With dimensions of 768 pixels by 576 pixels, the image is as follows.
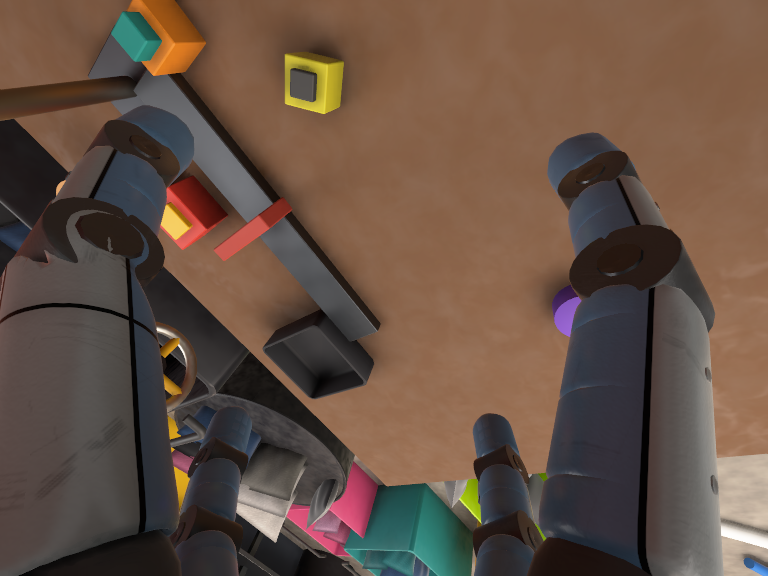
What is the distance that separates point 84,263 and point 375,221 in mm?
425

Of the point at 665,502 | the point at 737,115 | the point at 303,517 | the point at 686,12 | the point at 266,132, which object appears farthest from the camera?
the point at 303,517

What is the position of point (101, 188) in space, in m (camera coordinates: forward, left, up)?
(0.065, 0.052, 0.018)

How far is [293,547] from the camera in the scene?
146.54 inches

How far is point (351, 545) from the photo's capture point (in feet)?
7.441

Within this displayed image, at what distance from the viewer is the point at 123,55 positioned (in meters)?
0.423

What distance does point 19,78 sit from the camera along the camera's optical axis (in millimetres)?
490

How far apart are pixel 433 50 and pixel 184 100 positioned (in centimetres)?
29.4

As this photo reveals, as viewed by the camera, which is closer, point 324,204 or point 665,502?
point 665,502

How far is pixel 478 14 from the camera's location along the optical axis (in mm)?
322

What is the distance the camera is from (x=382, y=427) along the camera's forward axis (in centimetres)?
73.2

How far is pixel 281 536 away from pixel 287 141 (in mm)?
4329

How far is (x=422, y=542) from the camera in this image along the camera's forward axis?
6.905 ft

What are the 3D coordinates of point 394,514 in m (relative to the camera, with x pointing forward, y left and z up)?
(2.259, -0.066, -1.433)

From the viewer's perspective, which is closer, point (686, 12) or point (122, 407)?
point (122, 407)

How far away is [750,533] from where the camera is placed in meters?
1.716

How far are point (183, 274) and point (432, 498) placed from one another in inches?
90.46

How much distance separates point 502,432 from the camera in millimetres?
158

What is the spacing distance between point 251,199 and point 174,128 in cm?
40.7

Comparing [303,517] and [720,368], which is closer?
[720,368]

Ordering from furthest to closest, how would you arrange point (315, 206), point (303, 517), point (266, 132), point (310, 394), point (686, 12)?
point (303, 517) > point (310, 394) > point (315, 206) > point (266, 132) > point (686, 12)

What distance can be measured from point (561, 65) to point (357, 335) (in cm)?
42.3

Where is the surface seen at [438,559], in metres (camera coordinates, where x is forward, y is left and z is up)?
(2.162, -0.330, -1.644)
